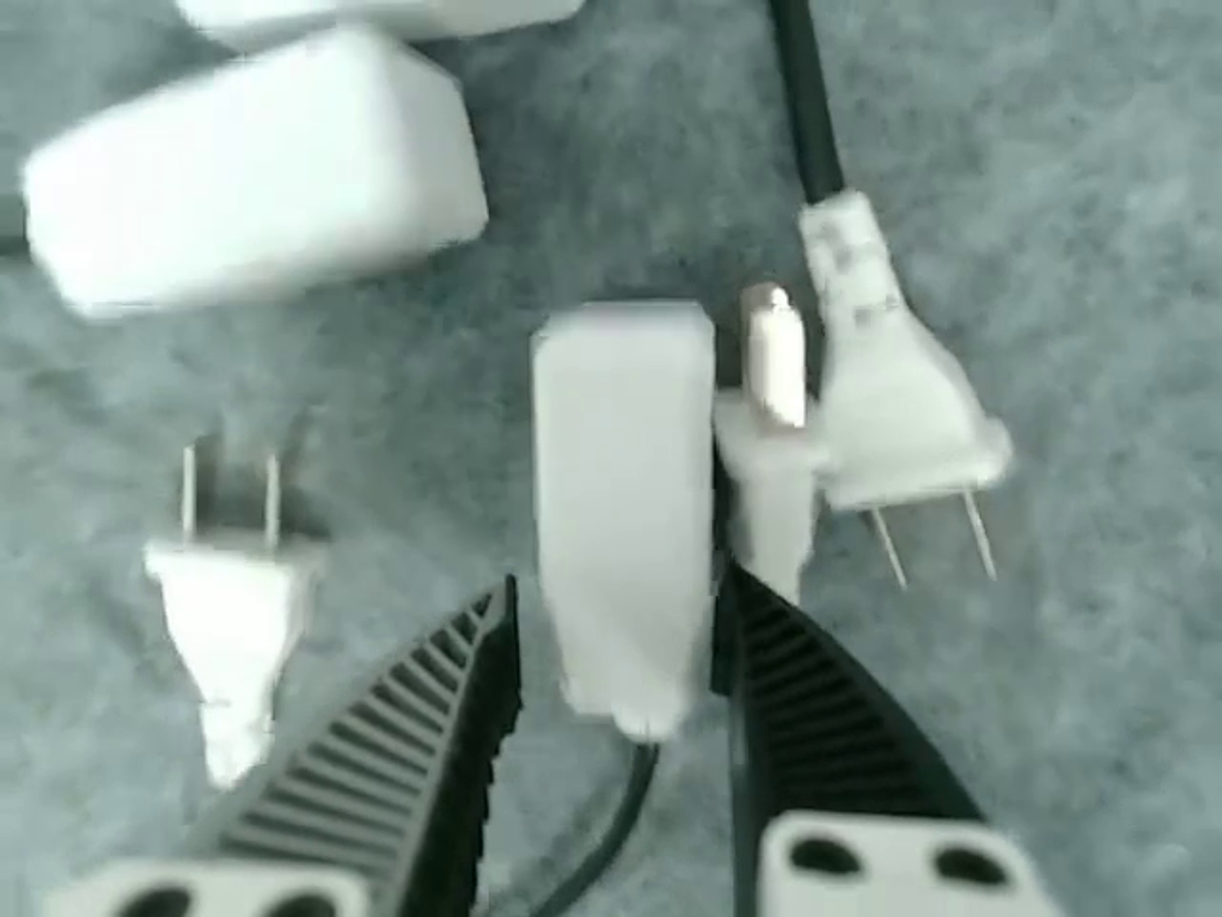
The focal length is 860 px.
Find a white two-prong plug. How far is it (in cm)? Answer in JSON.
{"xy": [235, 583], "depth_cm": 12.5}
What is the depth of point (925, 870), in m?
0.071
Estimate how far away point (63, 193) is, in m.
0.100
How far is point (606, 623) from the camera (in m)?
0.108
